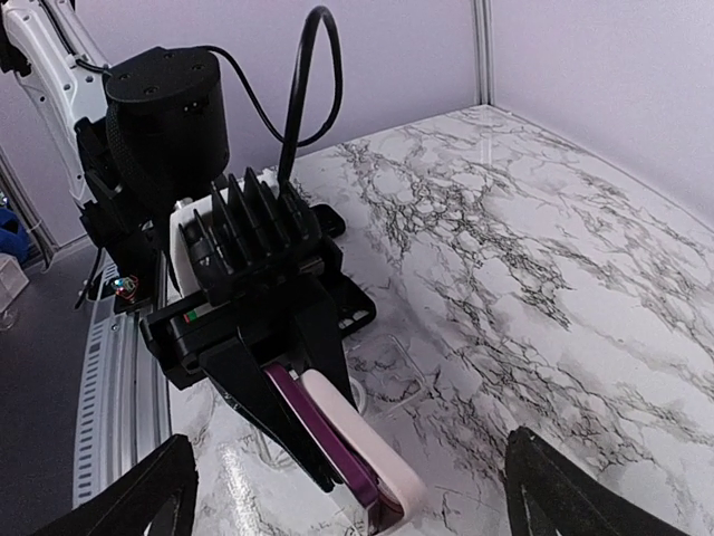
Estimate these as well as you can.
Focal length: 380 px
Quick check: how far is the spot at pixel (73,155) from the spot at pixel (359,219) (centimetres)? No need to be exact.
38 cm.
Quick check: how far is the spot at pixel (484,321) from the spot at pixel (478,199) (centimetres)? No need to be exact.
22 cm.
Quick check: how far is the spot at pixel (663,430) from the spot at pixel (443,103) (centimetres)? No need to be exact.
76 cm.
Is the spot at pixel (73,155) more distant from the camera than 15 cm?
Yes.
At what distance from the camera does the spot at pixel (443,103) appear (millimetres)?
799 mm.
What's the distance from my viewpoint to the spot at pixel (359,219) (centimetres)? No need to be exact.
52 cm.
